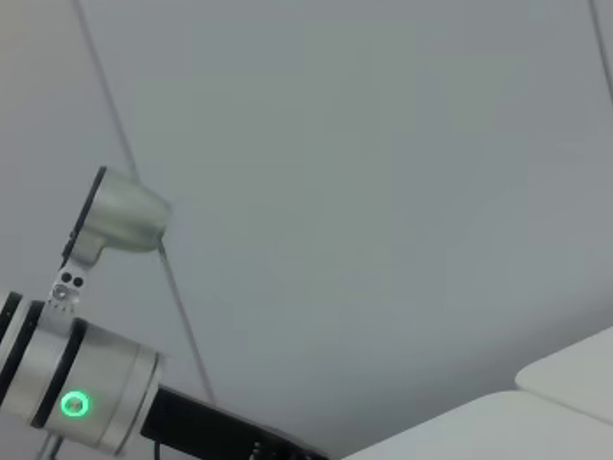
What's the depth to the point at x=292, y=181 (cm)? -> ~80.6 cm
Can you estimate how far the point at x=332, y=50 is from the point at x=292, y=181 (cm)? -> ~10.4 cm
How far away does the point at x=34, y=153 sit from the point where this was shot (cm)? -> ~74.6 cm
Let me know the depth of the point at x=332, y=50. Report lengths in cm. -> ~80.0 cm
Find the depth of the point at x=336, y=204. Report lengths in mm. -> ~819 mm
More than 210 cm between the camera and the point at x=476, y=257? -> no
